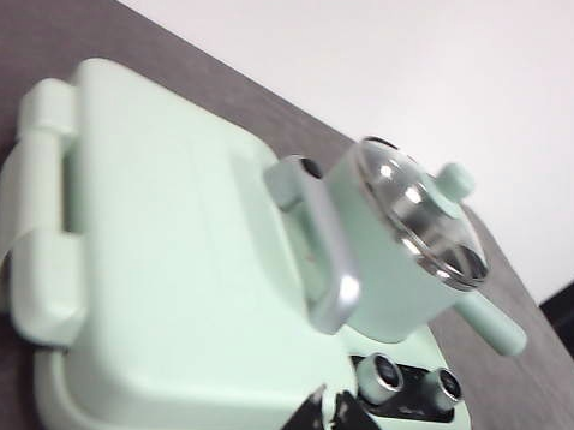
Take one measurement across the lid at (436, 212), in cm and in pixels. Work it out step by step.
Real size ≈ 14.5 cm
Edge pixels: (391, 144), (482, 281)
Apparent size = √((482 - 391)² + (281 - 144)²) = 164 px
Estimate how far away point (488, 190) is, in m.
1.146
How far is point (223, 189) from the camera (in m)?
0.369
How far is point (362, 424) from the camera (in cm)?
10.1
